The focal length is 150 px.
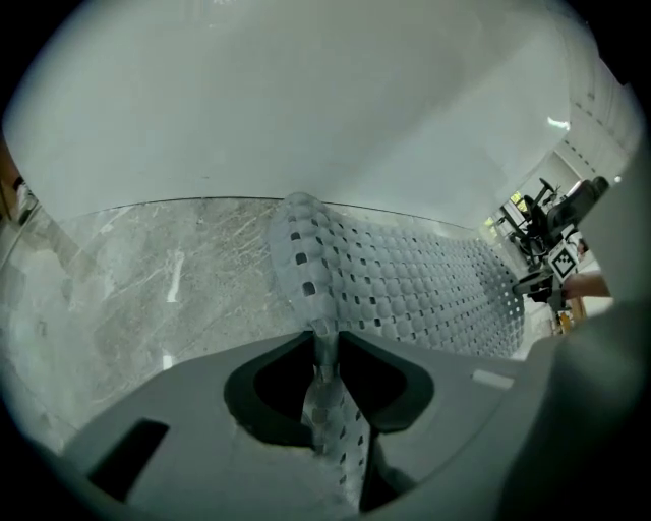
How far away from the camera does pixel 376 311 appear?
173mm

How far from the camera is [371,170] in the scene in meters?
0.223

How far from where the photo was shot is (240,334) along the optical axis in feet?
0.434

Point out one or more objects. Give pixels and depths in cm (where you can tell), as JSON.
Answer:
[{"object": "bath mat", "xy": [398, 285], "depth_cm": 20.2}, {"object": "white wall", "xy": [304, 103]}]

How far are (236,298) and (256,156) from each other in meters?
0.177

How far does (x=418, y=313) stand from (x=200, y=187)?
0.366m

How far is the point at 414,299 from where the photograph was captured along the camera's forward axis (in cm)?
20.0

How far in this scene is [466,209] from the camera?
36.4 centimetres

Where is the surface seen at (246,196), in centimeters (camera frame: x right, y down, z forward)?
(-12.6, -9.7, 21.9)

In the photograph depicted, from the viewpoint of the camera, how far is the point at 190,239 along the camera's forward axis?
0.160 metres

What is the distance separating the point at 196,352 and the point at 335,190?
286 millimetres

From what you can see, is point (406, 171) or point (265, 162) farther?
point (406, 171)

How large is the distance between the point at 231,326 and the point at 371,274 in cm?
17.4

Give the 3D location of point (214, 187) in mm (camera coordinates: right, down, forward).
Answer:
(-167, -105, 188)

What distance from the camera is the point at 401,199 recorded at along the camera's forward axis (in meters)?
0.295

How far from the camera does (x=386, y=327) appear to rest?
0.167m

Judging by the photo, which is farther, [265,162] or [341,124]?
[265,162]
